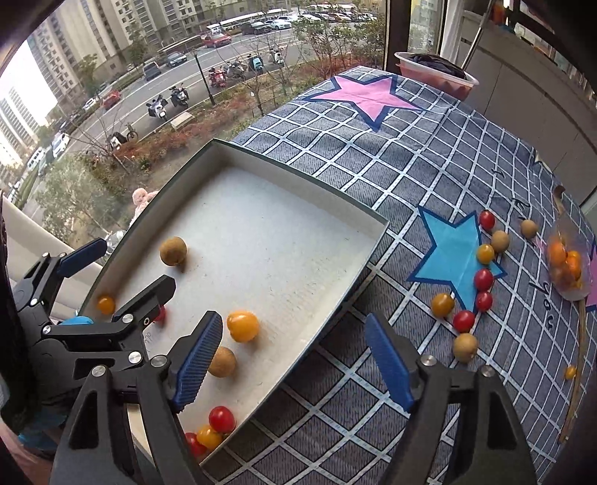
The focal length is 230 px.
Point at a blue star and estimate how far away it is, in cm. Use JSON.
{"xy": [452, 257], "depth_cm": 19.4}
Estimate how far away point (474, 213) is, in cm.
20.9
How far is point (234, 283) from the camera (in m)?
0.191
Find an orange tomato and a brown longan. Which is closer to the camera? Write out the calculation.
Orange tomato: pixel (243, 327), depth ~ 15.7 cm
Brown longan: pixel (173, 251), depth ~ 19.1 cm
Compare the depths: 15.7 < 19.1
Closer: orange tomato
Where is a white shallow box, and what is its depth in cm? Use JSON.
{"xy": [298, 179], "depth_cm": 19.2}
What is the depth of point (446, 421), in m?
0.130
